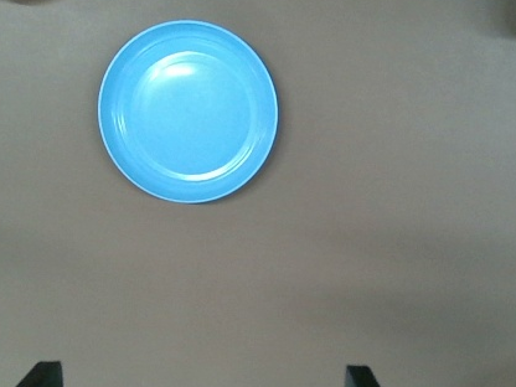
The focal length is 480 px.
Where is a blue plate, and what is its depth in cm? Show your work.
Position in the image: (189, 106)
Endpoints: (187, 21), (187, 202)
Size in pixels = 202 - 21 = 181 px
Real size ≈ 20.0 cm
Depth = focal length * real size / size in pixels = 480 * 20.0 / 181 = 53.0 cm
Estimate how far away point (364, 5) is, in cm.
52.0
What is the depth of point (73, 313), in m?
0.608
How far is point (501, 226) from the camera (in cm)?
56.1
